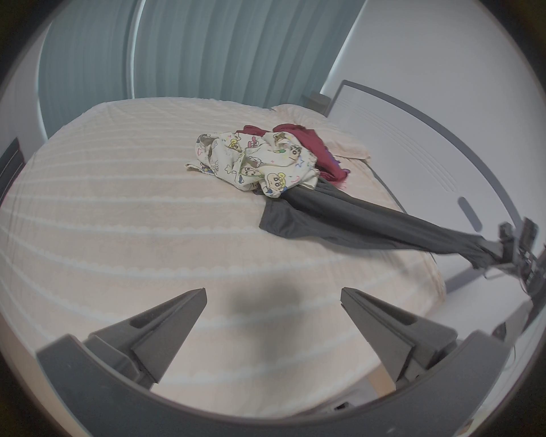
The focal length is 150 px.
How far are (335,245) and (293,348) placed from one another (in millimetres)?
237

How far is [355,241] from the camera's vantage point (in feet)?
0.92

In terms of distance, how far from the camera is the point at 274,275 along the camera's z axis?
248 millimetres

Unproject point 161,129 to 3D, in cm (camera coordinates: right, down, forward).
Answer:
(-43.2, -34.8, 43.3)

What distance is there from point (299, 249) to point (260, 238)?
84mm

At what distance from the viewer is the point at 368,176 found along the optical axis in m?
0.72

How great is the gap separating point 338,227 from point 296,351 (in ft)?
0.81

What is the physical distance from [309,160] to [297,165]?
0.110 ft

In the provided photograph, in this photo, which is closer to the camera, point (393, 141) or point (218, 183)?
point (218, 183)

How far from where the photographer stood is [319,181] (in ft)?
1.30

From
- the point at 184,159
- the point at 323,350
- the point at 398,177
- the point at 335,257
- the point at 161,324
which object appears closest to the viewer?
the point at 161,324

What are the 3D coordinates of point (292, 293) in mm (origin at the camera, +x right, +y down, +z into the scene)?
(35, 129, 236)

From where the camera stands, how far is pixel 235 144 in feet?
1.19

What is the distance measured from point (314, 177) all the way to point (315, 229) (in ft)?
0.43

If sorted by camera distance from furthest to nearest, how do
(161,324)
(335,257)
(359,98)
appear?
(359,98) > (335,257) > (161,324)

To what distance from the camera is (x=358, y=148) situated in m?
0.73

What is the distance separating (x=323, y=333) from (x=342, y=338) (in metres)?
0.04

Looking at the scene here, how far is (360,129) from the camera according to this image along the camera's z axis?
2.594 feet

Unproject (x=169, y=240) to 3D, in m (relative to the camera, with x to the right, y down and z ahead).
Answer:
(-0.182, 0.038, 0.226)

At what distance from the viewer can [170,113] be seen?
54.2cm

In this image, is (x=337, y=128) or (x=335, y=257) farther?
(x=337, y=128)

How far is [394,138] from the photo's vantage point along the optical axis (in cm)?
58.7

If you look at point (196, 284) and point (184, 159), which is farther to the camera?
point (184, 159)
